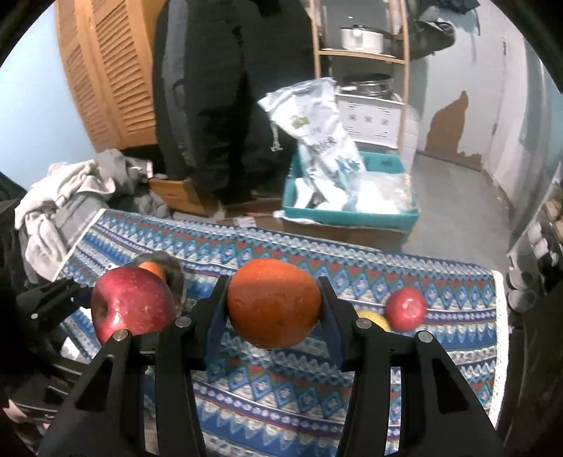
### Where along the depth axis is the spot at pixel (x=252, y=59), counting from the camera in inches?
In this image, the depth of the spot at pixel (x=252, y=59) is roughly 17.1 in.

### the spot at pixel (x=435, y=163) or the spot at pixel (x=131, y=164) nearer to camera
When the spot at pixel (x=435, y=163) and the spot at pixel (x=131, y=164) are compared by distance to the camera, the closer is the spot at pixel (x=131, y=164).

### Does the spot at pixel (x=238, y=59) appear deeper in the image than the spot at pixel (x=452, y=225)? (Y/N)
N

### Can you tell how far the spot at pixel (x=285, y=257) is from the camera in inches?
Looking through the camera, the spot at pixel (x=285, y=257) is about 15.4 in away.

